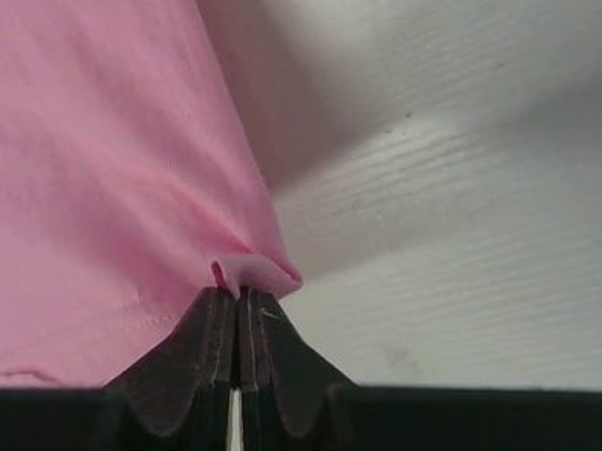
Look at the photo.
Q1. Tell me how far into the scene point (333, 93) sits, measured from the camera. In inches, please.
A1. 7.4 inches.

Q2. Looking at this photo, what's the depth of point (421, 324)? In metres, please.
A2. 0.225 metres.

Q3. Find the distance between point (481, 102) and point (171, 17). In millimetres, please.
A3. 92 millimetres.

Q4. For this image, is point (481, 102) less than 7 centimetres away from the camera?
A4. No.

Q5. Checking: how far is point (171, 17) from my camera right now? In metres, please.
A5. 0.171 metres.

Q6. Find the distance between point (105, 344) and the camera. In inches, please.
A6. 9.9 inches.

